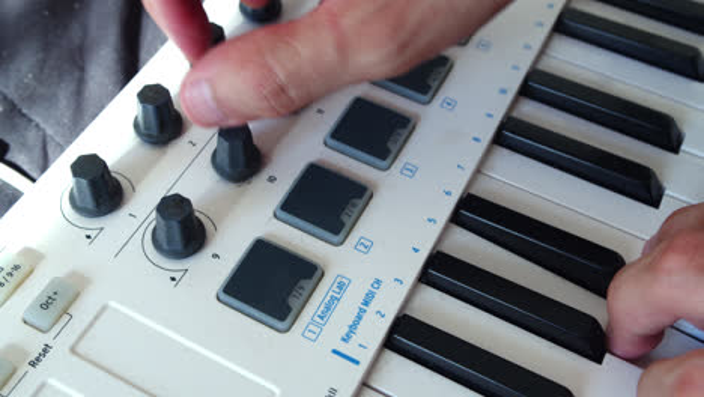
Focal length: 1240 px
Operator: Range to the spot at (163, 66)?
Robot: Approx. 14.6 in
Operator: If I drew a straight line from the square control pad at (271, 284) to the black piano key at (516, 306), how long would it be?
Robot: Approx. 2.7 in
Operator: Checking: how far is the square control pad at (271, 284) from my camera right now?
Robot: Approx. 12.9 in
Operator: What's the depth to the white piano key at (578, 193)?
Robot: Approx. 14.5 in
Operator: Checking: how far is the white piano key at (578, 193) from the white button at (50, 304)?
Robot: Approx. 6.1 in
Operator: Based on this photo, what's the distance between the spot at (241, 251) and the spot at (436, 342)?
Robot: Approx. 2.3 in
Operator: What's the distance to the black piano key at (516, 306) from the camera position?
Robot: Approx. 13.4 in
